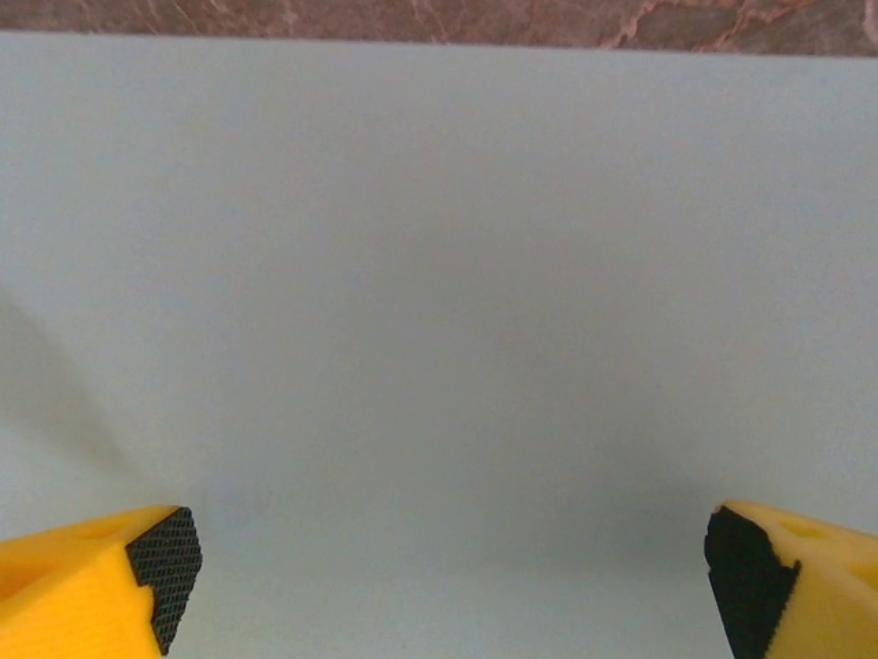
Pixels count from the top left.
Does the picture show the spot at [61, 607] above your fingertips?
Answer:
no
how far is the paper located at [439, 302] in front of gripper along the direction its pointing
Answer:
1.9cm
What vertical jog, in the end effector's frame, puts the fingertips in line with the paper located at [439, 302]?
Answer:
up by 3.5cm
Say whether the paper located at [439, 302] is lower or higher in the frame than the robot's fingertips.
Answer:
higher
